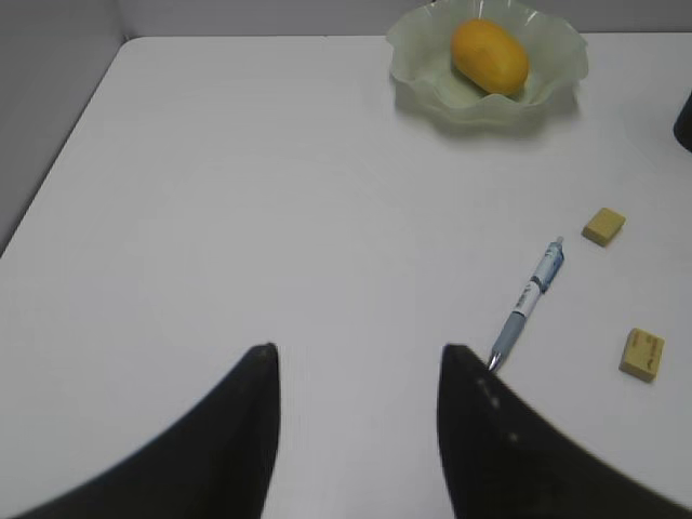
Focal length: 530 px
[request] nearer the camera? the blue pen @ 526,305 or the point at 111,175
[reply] The blue pen @ 526,305.
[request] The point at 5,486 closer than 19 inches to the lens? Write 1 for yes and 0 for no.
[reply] 1
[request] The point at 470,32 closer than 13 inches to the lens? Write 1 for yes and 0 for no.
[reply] 0
